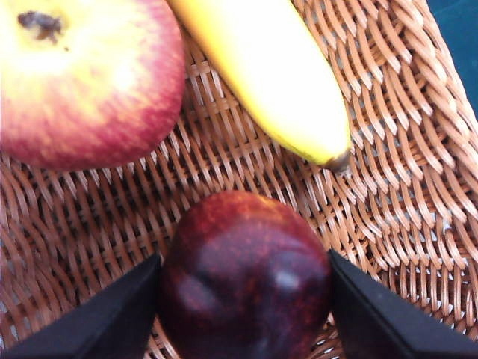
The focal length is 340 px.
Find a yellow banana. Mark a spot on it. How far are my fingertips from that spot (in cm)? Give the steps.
Where the fingertips would meet: at (247, 261), depth ≈ 12.3 cm
Yellow banana: at (269, 82), depth ≈ 12.4 cm
Ahead = object depth - fingertip depth = 12.4 - 12.3 = 0.1 cm
Right of the fingertips ≈ 0.8 cm
Down from the fingertips ≈ -6.5 cm
Straight-line distance = √(ahead² + right² + down²) = √(0.1² + 0.8² + (-6.5)²) = 6.5 cm
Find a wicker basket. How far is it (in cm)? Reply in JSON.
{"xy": [403, 186], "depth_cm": 14.0}
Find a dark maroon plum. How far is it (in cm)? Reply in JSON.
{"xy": [243, 276], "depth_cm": 9.3}
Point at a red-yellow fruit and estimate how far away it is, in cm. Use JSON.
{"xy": [82, 74], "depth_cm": 8.8}
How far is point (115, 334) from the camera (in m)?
0.09
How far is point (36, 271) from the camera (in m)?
0.13
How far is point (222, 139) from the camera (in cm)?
15.9
